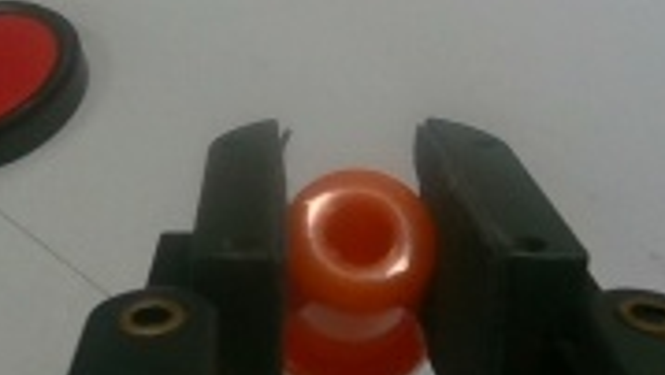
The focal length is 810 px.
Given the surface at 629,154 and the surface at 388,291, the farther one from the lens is the surface at 629,154.
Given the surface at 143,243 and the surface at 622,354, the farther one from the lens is the surface at 143,243.
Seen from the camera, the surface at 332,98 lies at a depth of 240 mm.
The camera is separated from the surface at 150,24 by 272 mm.
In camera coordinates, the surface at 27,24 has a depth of 260 mm.
